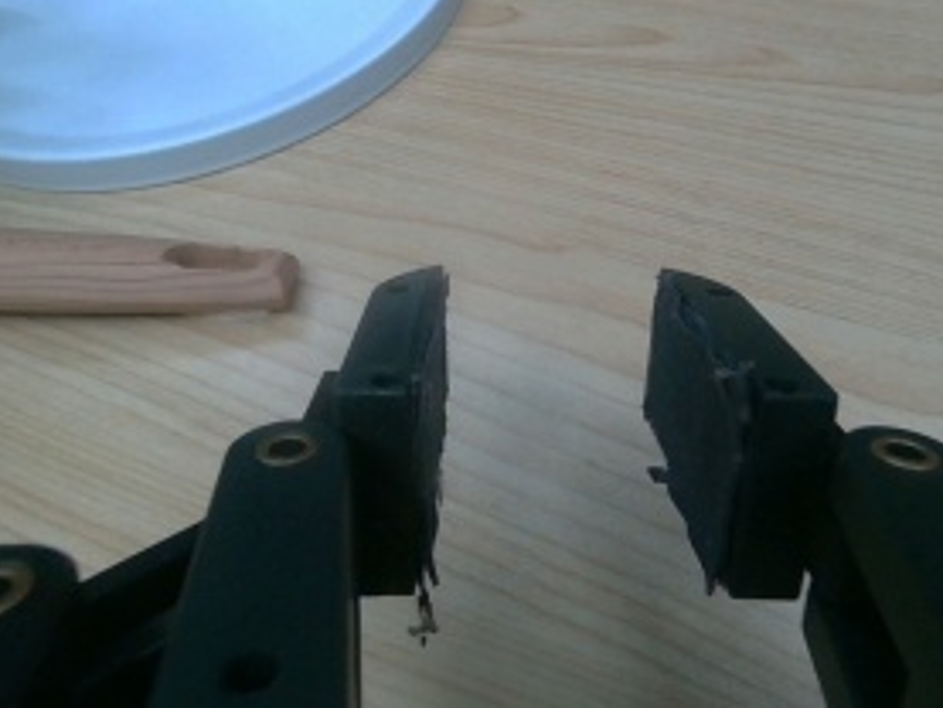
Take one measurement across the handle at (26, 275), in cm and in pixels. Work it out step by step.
Actual size ≈ 2.0 cm
Edge pixels: (25, 311), (28, 229)
Apparent size = √((28 − 25)² + (311 − 229)²) = 82 px
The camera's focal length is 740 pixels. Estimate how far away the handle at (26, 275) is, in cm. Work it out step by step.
Distance = focal length × actual size ÷ apparent size = 740 × 2.0 ÷ 82 = 18.0 cm
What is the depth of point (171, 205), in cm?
21.0
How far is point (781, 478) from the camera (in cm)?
7.5
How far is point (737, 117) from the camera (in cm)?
21.2
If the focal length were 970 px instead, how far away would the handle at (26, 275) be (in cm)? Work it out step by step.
Distance = focal length × actual size ÷ apparent size = 970 × 2.0 ÷ 82 = 23.7 cm
